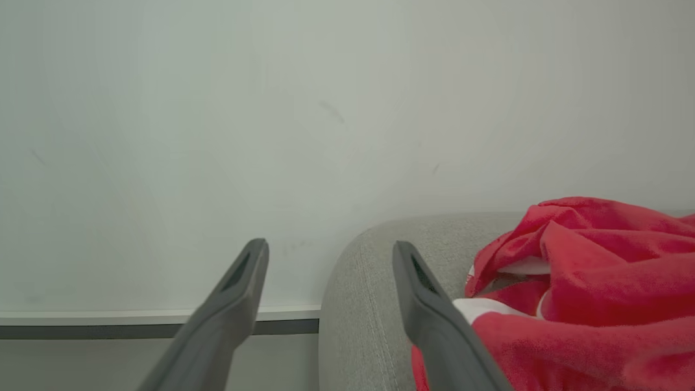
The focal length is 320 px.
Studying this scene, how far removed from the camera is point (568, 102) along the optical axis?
18.66 inches

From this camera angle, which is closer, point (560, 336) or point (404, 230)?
point (560, 336)

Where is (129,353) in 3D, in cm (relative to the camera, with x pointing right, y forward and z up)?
(-39.4, 51.4, -28.3)

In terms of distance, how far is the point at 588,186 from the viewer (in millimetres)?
534

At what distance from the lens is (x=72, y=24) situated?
1.203 ft

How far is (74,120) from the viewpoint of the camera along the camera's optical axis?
408 millimetres

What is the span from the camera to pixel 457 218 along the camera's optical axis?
13.60 inches

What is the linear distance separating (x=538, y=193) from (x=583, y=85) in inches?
6.57

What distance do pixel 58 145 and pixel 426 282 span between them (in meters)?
0.543

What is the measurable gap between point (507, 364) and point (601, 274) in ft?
0.181

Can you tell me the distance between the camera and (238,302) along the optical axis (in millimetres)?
77

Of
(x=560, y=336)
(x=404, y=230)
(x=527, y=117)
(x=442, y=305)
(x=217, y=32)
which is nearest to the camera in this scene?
(x=442, y=305)

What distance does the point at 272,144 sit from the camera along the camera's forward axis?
45.4 cm

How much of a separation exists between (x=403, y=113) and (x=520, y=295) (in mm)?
323

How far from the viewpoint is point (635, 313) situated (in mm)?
118

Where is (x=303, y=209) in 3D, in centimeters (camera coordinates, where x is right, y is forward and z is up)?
(-7.2, 50.0, -2.3)

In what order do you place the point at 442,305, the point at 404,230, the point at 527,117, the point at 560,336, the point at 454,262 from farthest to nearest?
the point at 527,117
the point at 404,230
the point at 454,262
the point at 560,336
the point at 442,305

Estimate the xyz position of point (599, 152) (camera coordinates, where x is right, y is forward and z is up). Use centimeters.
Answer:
(39.6, 50.9, 6.8)

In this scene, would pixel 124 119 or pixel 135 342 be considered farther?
pixel 135 342

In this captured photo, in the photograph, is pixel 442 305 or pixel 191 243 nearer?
pixel 442 305

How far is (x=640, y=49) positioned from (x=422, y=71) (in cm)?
30.6

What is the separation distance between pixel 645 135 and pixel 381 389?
1.919 ft

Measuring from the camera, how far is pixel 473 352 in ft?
0.213
